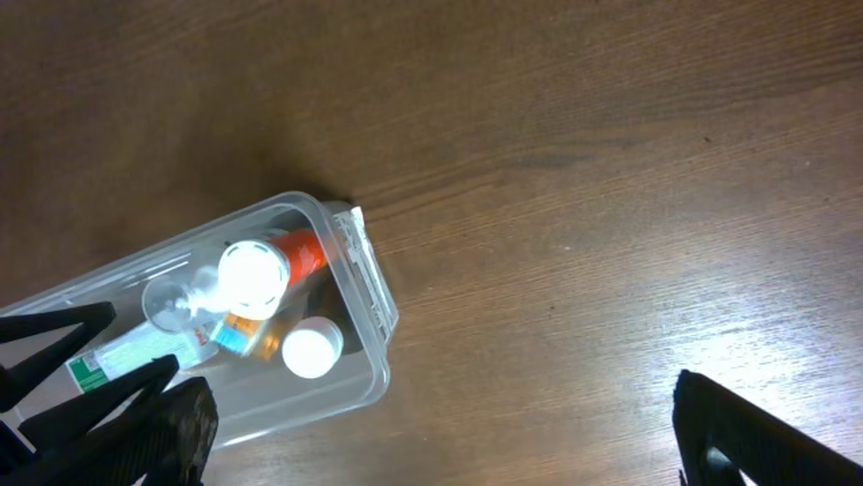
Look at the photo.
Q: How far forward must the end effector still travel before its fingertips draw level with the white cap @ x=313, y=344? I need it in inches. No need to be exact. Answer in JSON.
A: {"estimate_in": 5}
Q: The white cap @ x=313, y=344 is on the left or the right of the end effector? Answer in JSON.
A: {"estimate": "left"}
